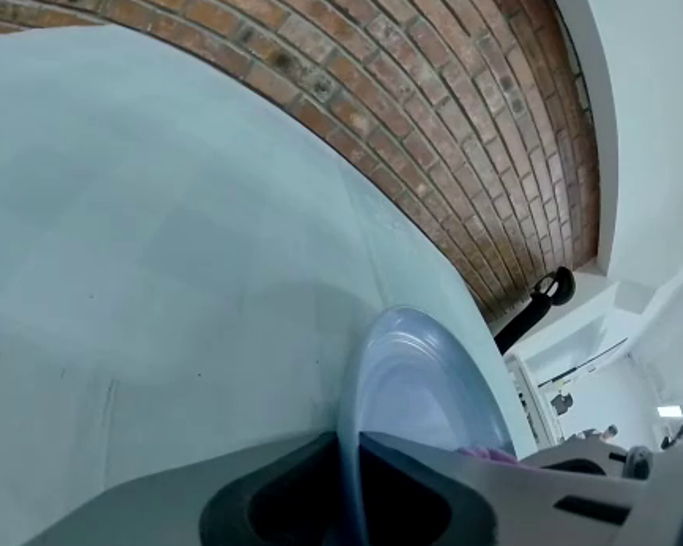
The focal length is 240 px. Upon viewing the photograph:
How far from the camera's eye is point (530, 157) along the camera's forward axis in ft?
1.98

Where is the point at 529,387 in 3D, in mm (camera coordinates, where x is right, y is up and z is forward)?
(1082, -610, 1046)

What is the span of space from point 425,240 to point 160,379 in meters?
0.71

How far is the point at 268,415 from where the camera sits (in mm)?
92

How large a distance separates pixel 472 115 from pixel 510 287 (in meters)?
0.89

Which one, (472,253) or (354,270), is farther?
(472,253)

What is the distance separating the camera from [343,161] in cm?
52.8

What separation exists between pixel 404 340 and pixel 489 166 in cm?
69.8

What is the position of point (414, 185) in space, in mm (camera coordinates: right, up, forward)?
(201, 249, 649)

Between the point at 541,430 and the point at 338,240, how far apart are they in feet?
4.94

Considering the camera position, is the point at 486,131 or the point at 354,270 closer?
the point at 354,270

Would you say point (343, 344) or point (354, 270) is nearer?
point (343, 344)

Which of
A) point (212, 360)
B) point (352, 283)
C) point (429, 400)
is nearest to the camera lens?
point (212, 360)

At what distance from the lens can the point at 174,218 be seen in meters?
0.12

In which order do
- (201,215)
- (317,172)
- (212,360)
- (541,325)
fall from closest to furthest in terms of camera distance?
(212,360)
(201,215)
(317,172)
(541,325)

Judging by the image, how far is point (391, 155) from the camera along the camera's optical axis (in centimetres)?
58.3

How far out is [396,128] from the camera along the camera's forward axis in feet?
1.76

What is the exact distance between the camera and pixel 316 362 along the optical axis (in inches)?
5.20

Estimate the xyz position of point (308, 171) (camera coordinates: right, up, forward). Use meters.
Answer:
(-0.045, 0.143, 0.325)

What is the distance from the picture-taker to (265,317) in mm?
127

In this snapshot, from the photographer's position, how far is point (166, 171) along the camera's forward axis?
14.0 centimetres

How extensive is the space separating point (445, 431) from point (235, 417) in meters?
0.17

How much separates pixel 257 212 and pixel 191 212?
56mm
